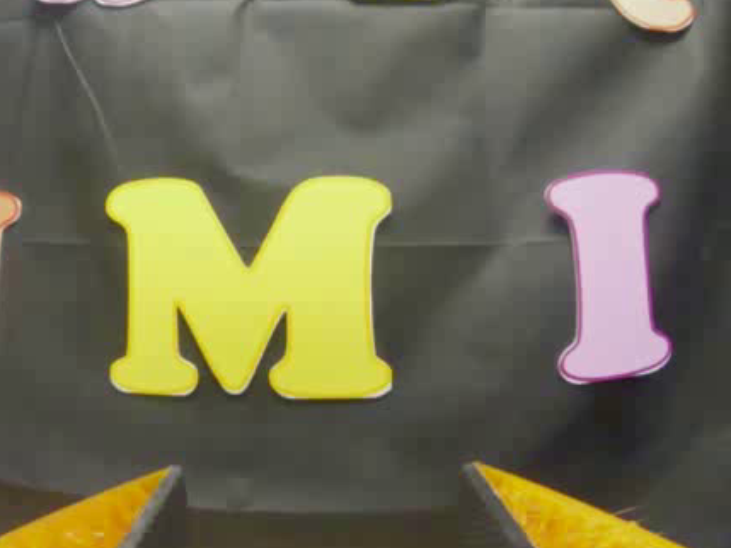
What is the distance between the spot at (152, 324) and the spot at (270, 494), measured point to point?
A: 278 millimeters B: 442 millimeters
Answer: A
What is the distance between the spot at (84, 82) and the spot at (249, 477), measured point to point?
A: 611 millimeters B: 860 millimeters C: 435 millimeters D: 1209 millimeters
Answer: A
What is the distance between the spot at (96, 331) and the spot at (622, 307), measured point to point?
A: 1326 millimeters B: 335 millimeters C: 667 millimeters D: 2639 millimeters
Answer: C
Find the depth of the spot at (249, 477).
A: 888 millimeters B: 625 millimeters C: 440 millimeters D: 309 millimeters
Answer: B
